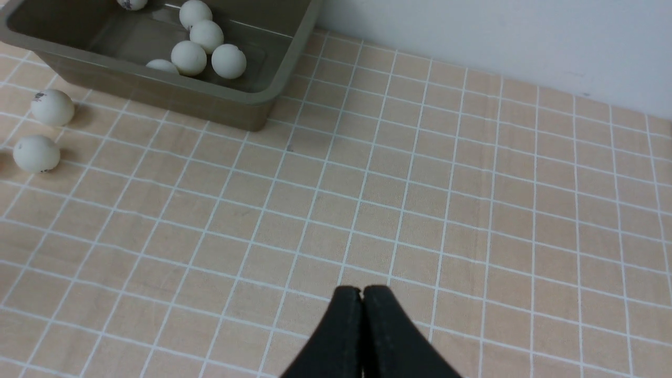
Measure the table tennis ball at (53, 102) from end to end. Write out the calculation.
Real span ≈ 3.8 cm
Edges: (48, 124), (57, 89)
Apparent span = √((57 − 48)² + (124 − 89)²) = 36 px
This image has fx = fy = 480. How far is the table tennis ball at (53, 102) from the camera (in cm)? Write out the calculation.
Distance from the camera = focal length × real span ÷ apparent span = 480 × 3.8 ÷ 36 = 50.7 cm
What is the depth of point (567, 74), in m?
0.609
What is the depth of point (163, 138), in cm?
53.1
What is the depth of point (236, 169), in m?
0.520
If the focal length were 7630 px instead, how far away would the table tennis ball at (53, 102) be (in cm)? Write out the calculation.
Distance from the camera = focal length × real span ÷ apparent span = 7630 × 3.8 ÷ 36 = 805.4 cm
